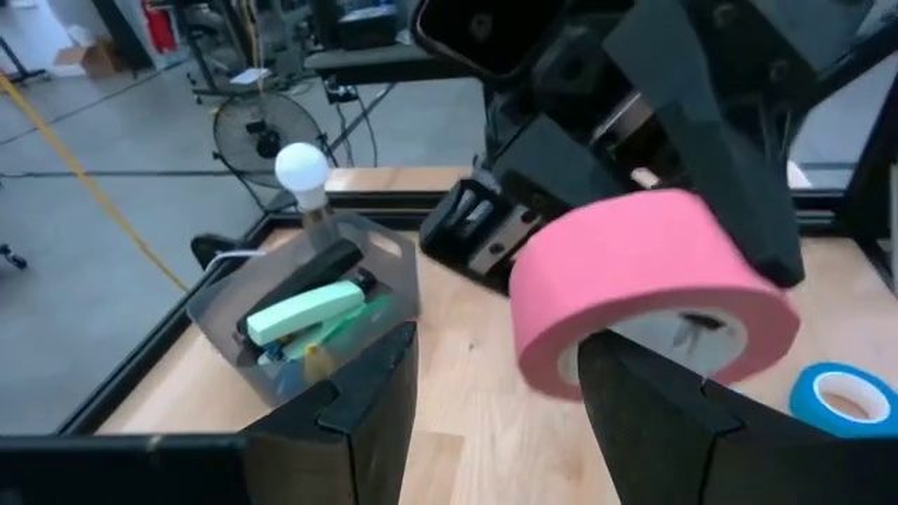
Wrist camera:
Q1. What's the hand-relative offset to the blue tape roll at pixel (x=836, y=379)?
A1. 27.5 centimeters right; 14.4 centimeters down; 18.8 centimeters forward

Q2. Would you need to slide right to line up with the red tape roll at pixel (x=634, y=257)?
A2. Yes

Q3. wrist view, fingers at the red tape roll at pixel (x=634, y=257), up or down?
A3. Up

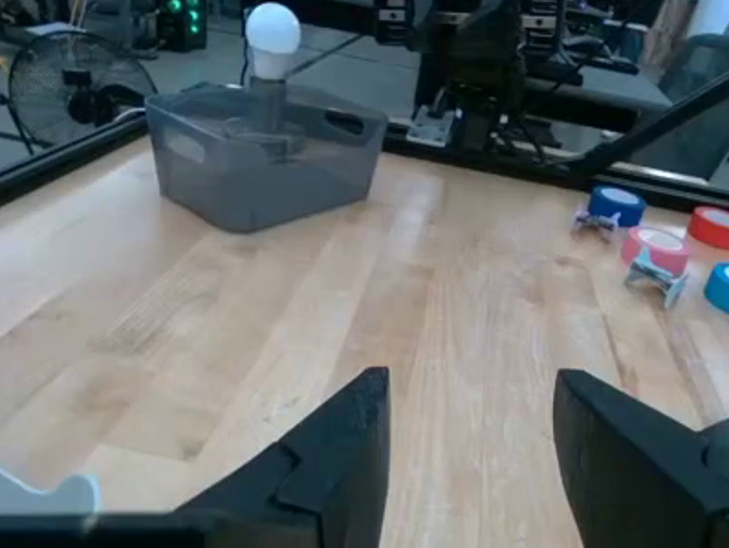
Q4. Would you need to slide right to line up with the grey bin at pixel (x=268, y=149)?
A4. No

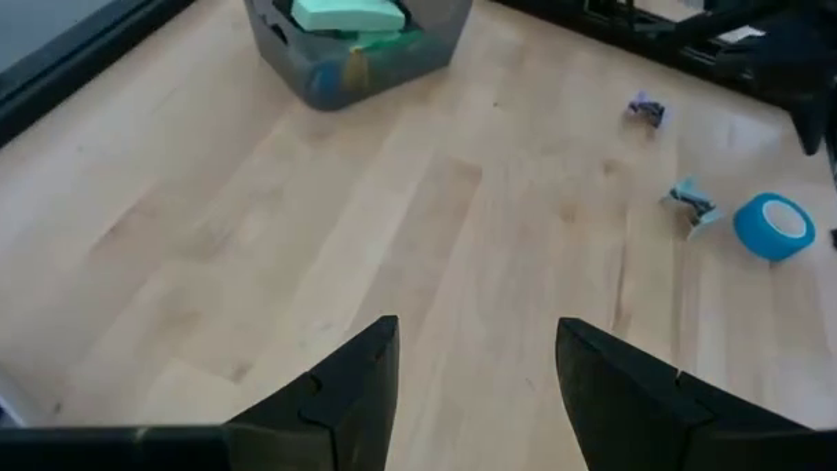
Q5. Would you need to slide right to line up with the blue tape roll at pixel (x=774, y=233)?
A5. Yes

